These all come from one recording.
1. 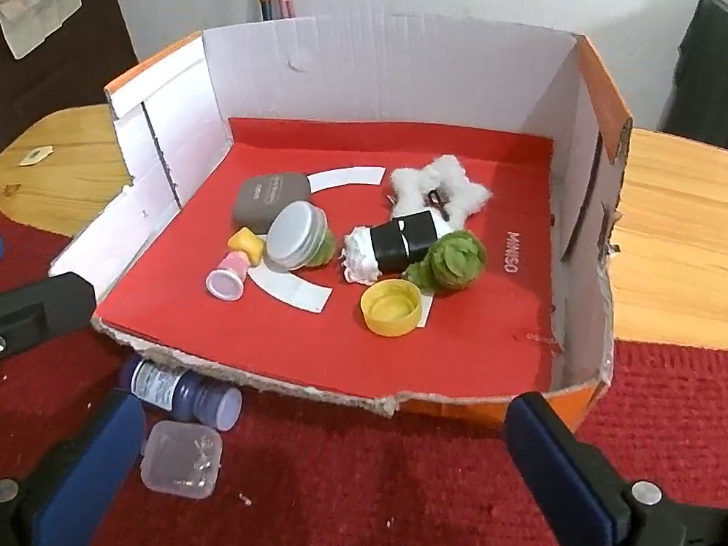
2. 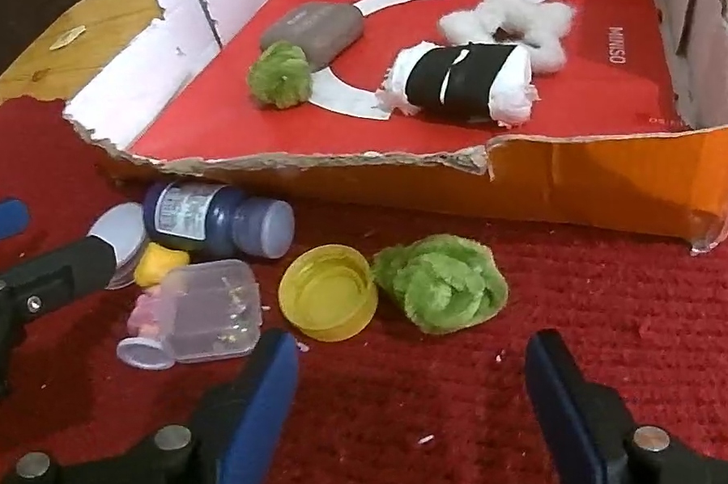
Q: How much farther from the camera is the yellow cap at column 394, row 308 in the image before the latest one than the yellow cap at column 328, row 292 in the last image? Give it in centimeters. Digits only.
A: 6.9
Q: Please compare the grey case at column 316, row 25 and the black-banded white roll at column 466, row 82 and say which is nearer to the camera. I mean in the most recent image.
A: black-banded white roll
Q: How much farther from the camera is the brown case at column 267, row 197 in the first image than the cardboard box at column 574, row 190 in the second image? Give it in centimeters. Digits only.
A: 15.5
